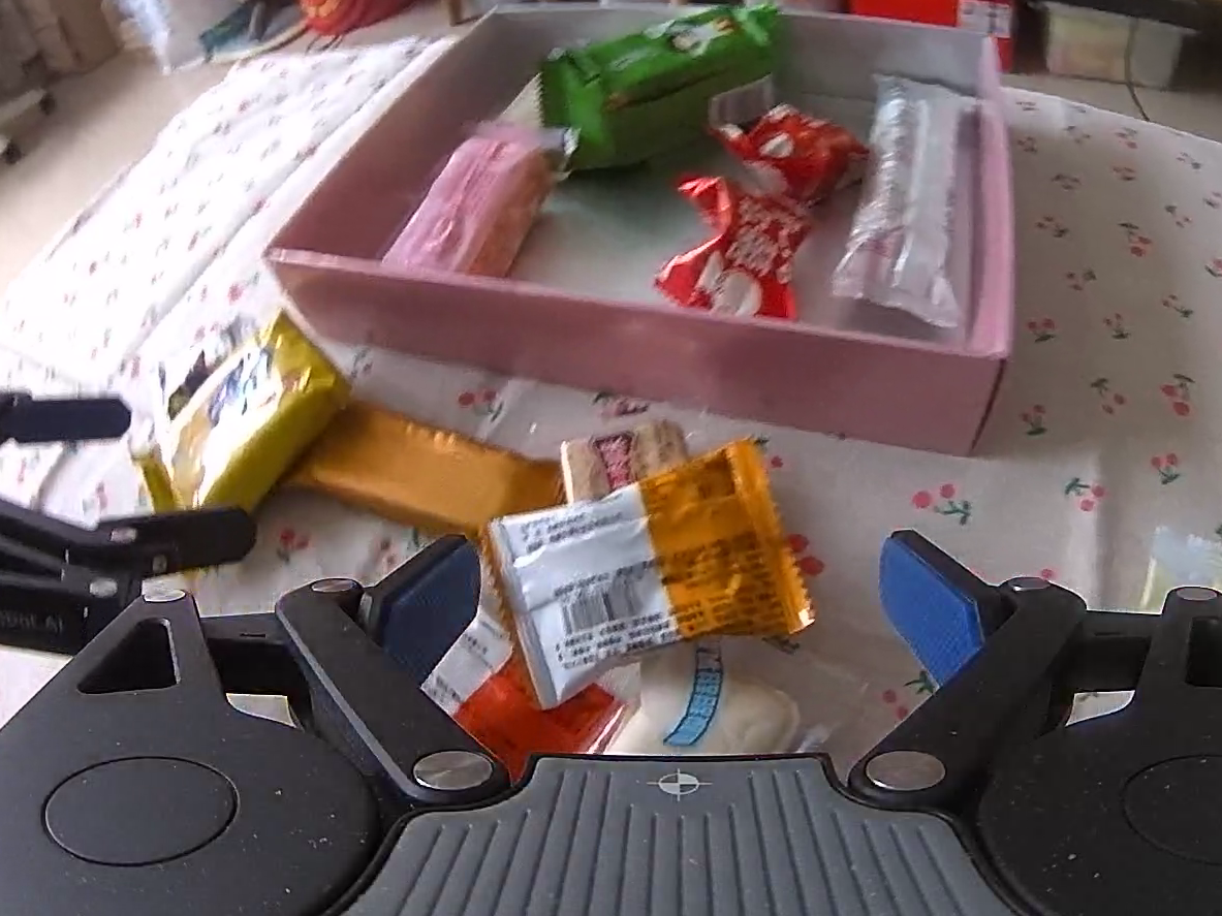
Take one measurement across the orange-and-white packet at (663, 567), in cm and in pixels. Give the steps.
True size ≈ 7.0 cm
Edges: (510, 616), (784, 529)
Size in pixels = √((784 − 510)² + (616 − 529)²) = 287 px
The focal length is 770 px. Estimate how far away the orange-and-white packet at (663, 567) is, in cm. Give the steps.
Depth = focal length × true size / size in pixels = 770 × 7.0 / 287 = 18.8 cm
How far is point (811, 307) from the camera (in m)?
0.27
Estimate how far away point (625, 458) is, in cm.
21.0
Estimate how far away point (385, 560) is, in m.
0.21
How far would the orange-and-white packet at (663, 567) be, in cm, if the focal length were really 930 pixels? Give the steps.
Depth = focal length × true size / size in pixels = 930 × 7.0 / 287 = 22.7 cm
